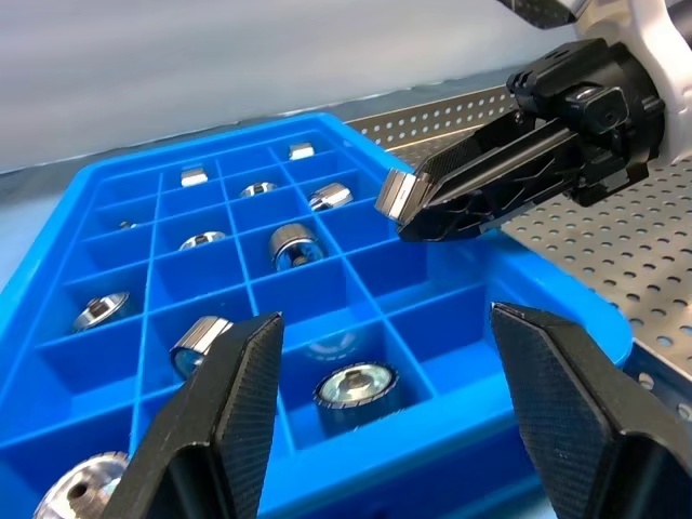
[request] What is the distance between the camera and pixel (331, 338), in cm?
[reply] 17.7
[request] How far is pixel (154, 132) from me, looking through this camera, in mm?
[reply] 576
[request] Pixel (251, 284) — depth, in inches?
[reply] 8.1
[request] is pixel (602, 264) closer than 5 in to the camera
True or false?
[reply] False.
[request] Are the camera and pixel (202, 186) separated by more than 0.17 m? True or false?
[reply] True.
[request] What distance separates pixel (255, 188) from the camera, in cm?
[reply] 31.6
